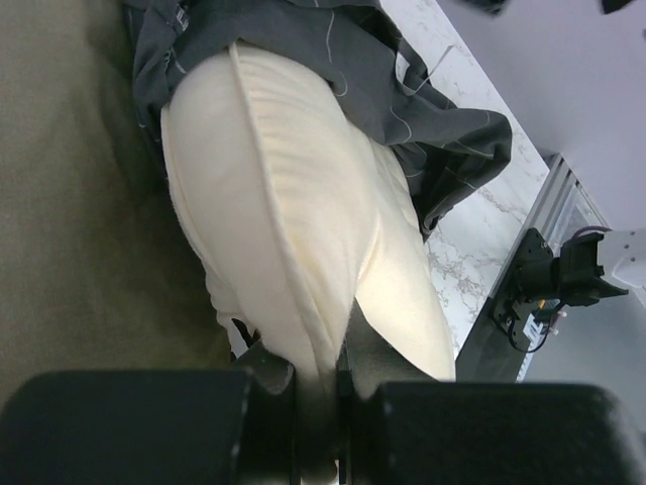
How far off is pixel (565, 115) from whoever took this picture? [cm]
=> 71.9 cm
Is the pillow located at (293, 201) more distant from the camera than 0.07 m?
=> yes
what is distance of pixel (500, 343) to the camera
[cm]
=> 58.5 cm
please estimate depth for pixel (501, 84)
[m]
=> 0.738 m
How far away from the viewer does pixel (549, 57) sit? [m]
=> 0.665 m
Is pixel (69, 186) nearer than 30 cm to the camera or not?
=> yes
